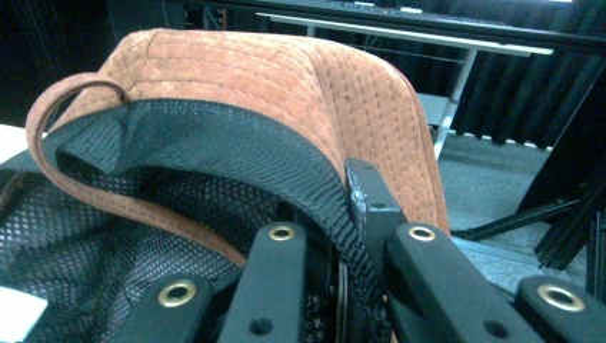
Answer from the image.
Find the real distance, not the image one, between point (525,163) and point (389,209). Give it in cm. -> About 221.5 cm.
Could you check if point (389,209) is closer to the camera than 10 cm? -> Yes.
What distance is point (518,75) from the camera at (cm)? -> About 182.0 cm.
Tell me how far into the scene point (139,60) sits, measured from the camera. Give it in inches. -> About 5.1 in.
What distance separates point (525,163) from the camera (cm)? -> About 185.8 cm.
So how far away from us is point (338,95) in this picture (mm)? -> About 157 mm.
